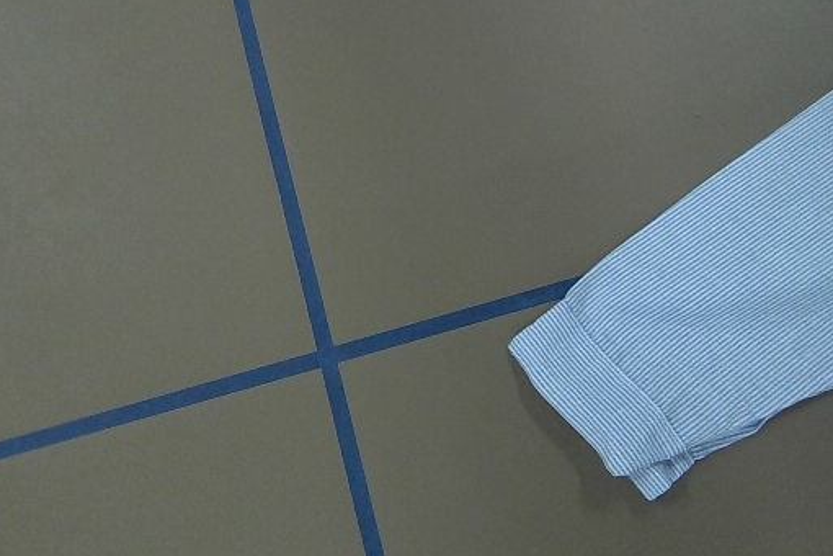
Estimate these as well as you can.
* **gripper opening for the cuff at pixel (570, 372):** 4 centimeters
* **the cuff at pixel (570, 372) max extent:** 11 centimeters
